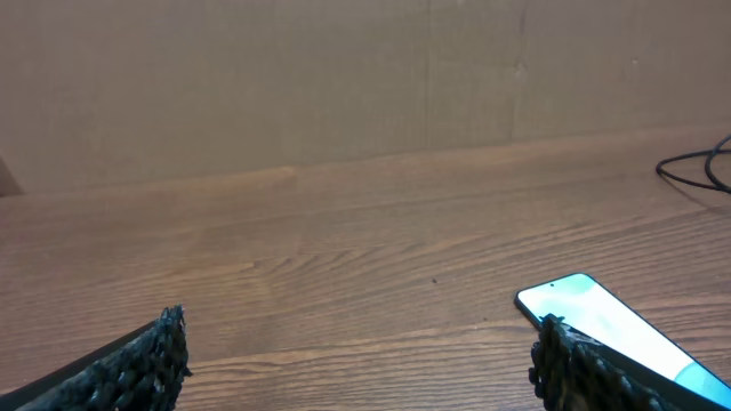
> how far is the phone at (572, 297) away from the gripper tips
around 0.278 m
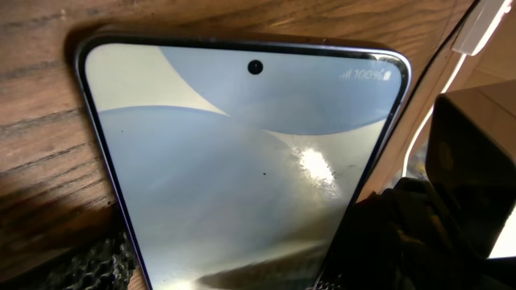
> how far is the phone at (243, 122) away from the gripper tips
around 0.047 m
